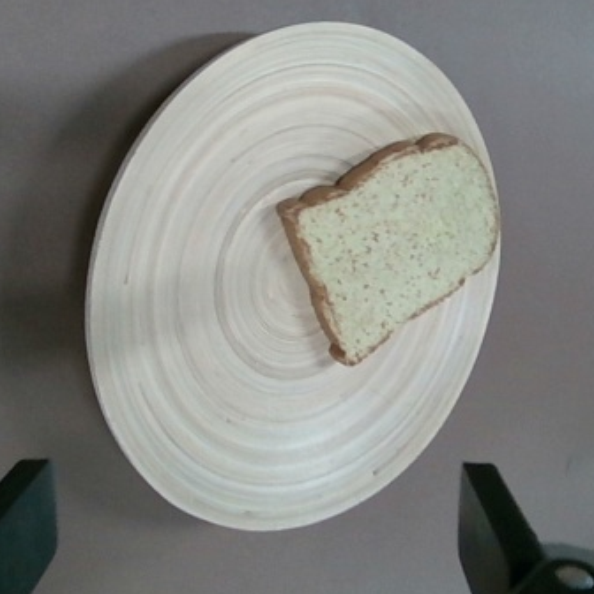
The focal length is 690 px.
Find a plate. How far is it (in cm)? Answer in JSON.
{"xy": [227, 400], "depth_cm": 40.1}
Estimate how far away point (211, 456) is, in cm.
38.8
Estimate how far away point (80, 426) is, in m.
0.368
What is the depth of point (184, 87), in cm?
32.2
